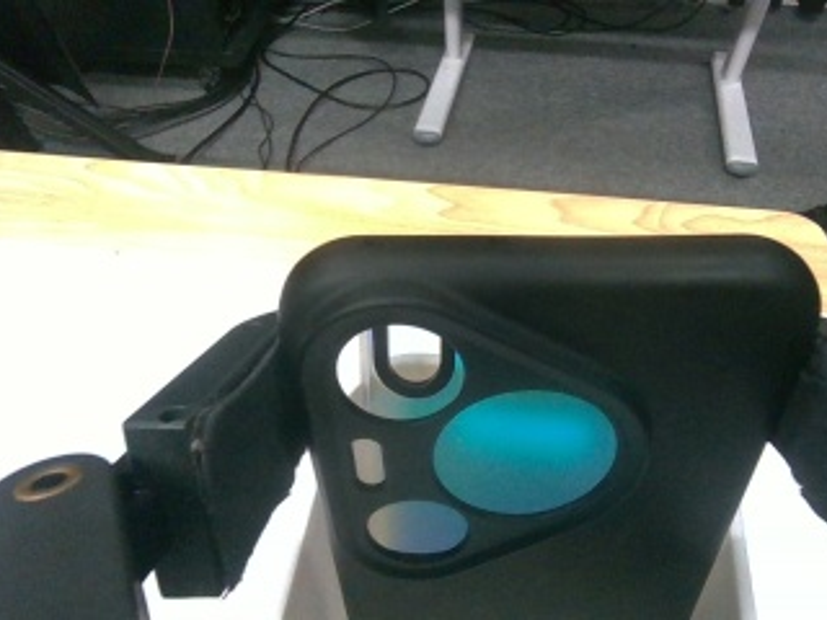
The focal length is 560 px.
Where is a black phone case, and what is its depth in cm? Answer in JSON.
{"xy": [551, 427], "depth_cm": 8.5}
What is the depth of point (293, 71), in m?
1.576
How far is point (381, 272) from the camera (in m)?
0.076
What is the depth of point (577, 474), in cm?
9.0
